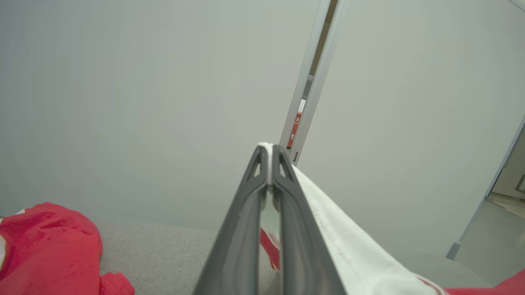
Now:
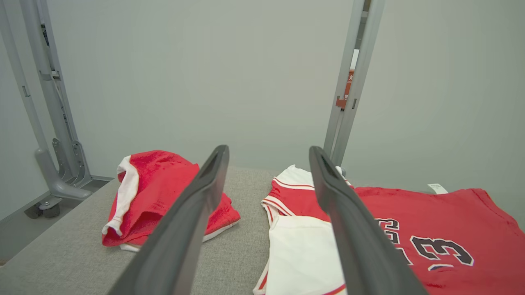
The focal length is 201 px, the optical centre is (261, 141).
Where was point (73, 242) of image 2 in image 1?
out of view
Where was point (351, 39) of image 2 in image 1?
[300, 88]
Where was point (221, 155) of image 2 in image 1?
moved
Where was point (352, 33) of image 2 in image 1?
[300, 86]
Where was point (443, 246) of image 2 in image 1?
out of view
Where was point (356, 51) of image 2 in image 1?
[303, 99]
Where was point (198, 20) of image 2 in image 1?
[143, 42]
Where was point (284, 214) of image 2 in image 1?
out of view
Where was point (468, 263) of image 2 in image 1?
out of view
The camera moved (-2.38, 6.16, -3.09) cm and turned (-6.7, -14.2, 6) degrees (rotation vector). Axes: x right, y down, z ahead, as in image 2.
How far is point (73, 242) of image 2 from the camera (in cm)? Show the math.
Same point in image 1: out of view, so can't triangulate
Depth ≈ 25.5 cm
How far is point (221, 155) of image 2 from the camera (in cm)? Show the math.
Same point in image 1: it moved, so can't triangulate
Depth ≈ 9.6 cm
